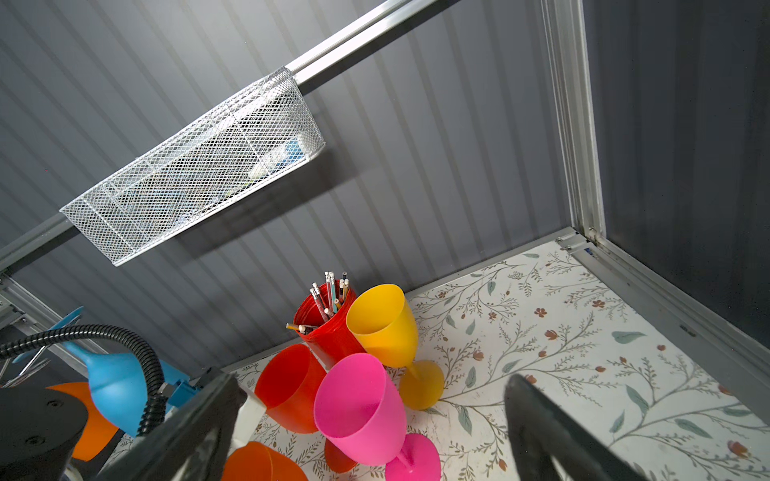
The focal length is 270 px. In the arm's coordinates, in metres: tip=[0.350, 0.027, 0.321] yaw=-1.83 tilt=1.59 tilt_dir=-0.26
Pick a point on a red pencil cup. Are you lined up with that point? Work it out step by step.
Red pencil cup: at (333, 343)
Going straight down, the gripper lands: below the picture
Offset right in the picture ≈ -0.149 m
Offset up in the picture ≈ 0.241 m
Picture right, in the arm's axes = (cos(yaw), sin(yaw)) = (cos(-1.83), sin(-1.83)) = (-0.256, -0.967)
Picture up, in the arm's axes = (-sin(yaw), cos(yaw)) = (0.967, -0.256)
Move = offset right * picture right + offset up * picture up = -0.149 * (-0.256, -0.967) + 0.241 * (0.967, -0.256) = (0.271, 0.082) m
New position = tip + move = (0.350, 0.027) + (0.271, 0.082) = (0.621, 0.109) m
Length of the move = sqrt(0.271^2 + 0.082^2) = 0.283 m
Lined up (within 0.02 m)? 0.283 >= 0.02, so no
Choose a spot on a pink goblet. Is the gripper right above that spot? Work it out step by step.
Pink goblet: at (359, 413)
Going straight down, the gripper lands: below the picture
Offset right in the picture ≈ -0.109 m
Offset up in the picture ≈ 0.139 m
Picture right, in the arm's axes = (cos(yaw), sin(yaw)) = (cos(-1.83), sin(-1.83)) = (-0.256, -0.967)
Picture up, in the arm's axes = (-sin(yaw), cos(yaw)) = (0.967, -0.256)
Move = offset right * picture right + offset up * picture up = -0.109 * (-0.256, -0.967) + 0.139 * (0.967, -0.256) = (0.162, 0.070) m
New position = tip + move = (0.350, 0.027) + (0.162, 0.070) = (0.512, 0.097) m
Length of the move = sqrt(0.162^2 + 0.070^2) = 0.176 m
Lined up (within 0.02 m)? 0.176 >= 0.02, so no
